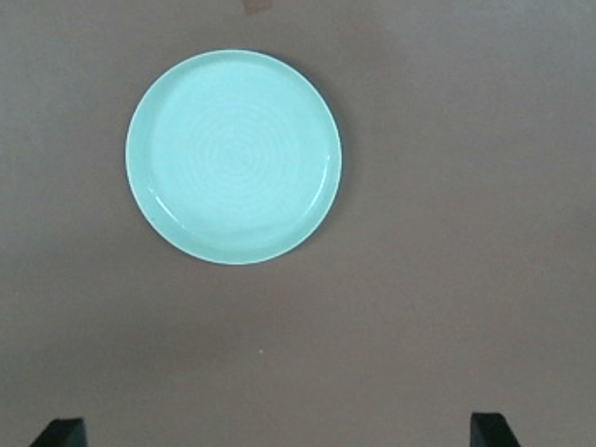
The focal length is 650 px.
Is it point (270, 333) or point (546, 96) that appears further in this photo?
point (270, 333)

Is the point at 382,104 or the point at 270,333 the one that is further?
the point at 270,333

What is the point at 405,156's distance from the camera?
56.5 cm

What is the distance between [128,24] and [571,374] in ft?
1.666

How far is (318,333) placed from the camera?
1.973 ft

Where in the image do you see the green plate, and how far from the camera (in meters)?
[233, 158], 0.570 meters

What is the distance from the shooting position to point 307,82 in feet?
1.795

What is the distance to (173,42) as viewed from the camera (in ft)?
1.815

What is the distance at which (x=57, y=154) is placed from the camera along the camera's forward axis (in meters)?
0.578

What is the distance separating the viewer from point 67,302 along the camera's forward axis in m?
0.605

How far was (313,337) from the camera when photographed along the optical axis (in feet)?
1.976

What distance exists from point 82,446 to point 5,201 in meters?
0.489

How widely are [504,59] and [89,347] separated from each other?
454 mm

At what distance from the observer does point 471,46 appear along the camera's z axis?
54.2cm

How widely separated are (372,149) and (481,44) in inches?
5.10

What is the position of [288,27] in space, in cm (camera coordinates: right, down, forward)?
(-0.8, -16.8, 54.7)

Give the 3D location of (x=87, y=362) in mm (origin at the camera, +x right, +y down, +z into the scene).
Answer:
(-194, 128, 616)
